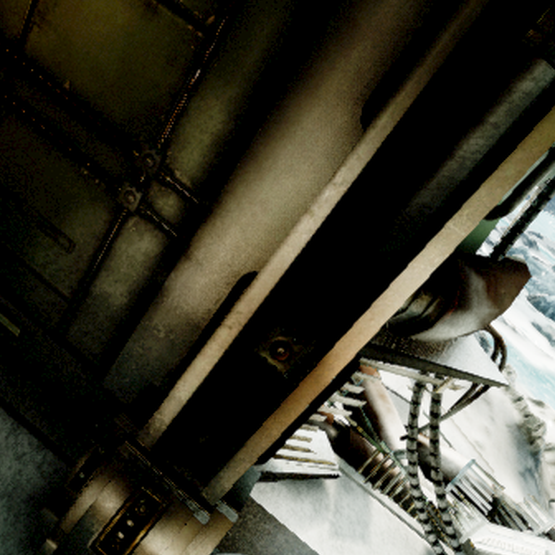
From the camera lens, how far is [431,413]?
2.31m

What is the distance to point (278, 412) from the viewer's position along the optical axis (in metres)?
1.35

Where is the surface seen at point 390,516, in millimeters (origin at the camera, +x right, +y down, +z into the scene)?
(537, 1149, 2553)

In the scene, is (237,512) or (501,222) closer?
(237,512)

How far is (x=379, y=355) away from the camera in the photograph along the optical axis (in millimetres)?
1820

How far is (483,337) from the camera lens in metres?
8.49

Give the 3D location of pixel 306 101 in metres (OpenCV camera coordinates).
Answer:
(0.07, -0.42, 1.30)

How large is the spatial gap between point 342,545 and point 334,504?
0.19 meters

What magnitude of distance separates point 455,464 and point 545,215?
33995mm

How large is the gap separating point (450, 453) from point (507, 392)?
2207 millimetres

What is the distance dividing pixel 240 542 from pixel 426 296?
1140 millimetres

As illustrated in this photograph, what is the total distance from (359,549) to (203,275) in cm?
150

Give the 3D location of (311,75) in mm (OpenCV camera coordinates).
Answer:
(77, -478, 1274)

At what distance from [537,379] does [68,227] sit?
32.1 ft

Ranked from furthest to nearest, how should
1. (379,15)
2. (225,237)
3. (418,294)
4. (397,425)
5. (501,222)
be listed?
(501,222), (397,425), (418,294), (225,237), (379,15)

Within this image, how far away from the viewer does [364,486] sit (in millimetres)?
2605

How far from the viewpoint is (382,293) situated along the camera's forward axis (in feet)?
3.88

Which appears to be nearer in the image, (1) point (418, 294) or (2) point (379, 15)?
(2) point (379, 15)

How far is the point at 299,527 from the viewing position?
7.12ft

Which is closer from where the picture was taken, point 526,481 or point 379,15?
point 379,15

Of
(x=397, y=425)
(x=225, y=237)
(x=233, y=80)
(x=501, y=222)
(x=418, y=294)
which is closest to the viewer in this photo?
(x=233, y=80)

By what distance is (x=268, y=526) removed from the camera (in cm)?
208

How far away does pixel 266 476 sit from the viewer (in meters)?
2.19
